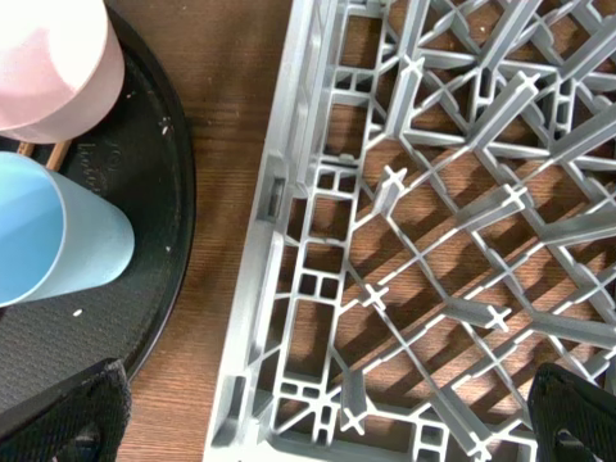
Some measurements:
In the real scene, the dishwasher rack @ (394, 180) and the round black tray @ (161, 193) are separated by 0.176m, point to point.
Comparing the light-blue cup @ (21, 244) with the dishwasher rack @ (394, 180), the object at greater depth is the light-blue cup.
Along the camera's viewing axis, the round black tray @ (161, 193) is 0.290m out.
The distance between the lens and the spot at pixel (256, 330) is 0.195m.
The estimated depth of the spot at pixel (546, 66) from the camera is 0.268m.
Relative to the camera, the spot at pixel (100, 258) sits at a depth of 0.243m.
The estimated depth of the spot at pixel (339, 249) from the camera is 0.266m.
